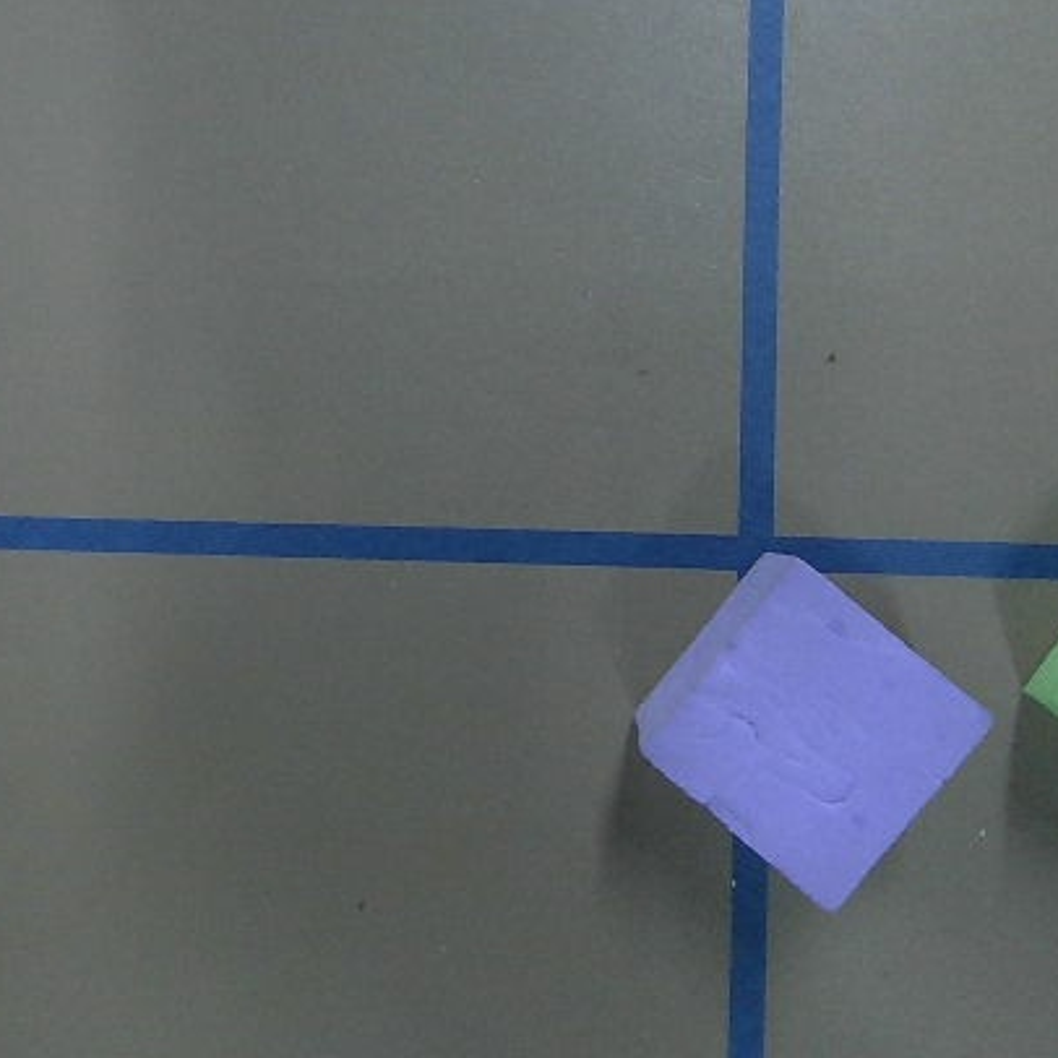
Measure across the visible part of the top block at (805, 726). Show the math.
Physical span ≈ 5.9 cm
Endpoints: (725, 823), (885, 631)
Span in the image = √((885 - 725)² + (823 - 631)²) = 250 px
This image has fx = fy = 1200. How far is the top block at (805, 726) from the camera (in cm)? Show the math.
Distance = focal length · physical span / span in the image = 1200 · 5.9 / 250 = 28.3 cm
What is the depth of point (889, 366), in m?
0.348
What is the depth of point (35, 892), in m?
0.354
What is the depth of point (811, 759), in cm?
28.5
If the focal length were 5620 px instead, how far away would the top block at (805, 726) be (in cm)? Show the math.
Distance = focal length · physical span / span in the image = 5620 · 5.9 / 250 = 132.6 cm
